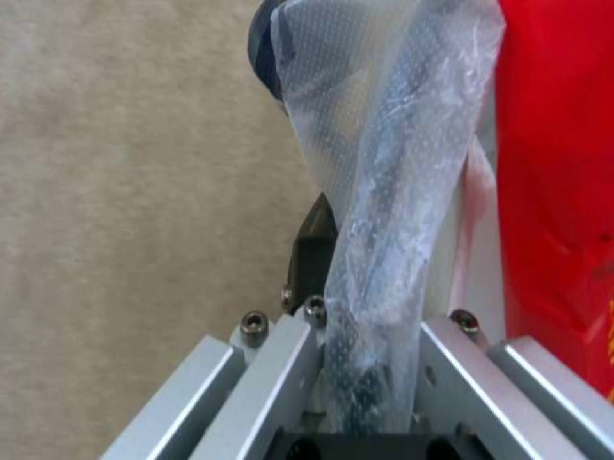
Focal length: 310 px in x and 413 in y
For the point at <251, 148> and the point at <322, 62>, whose distance to the camera is larger? the point at <251, 148>
Give me the range from the camera to the point at <311, 271>. about 0.120m
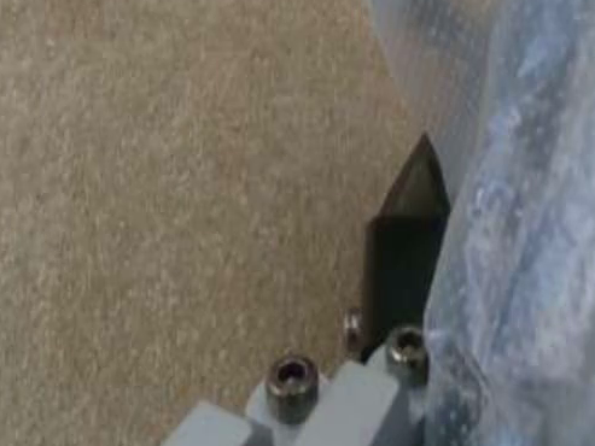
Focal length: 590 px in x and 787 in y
Give me the range from the camera to the point at <279, 46>. about 0.385m
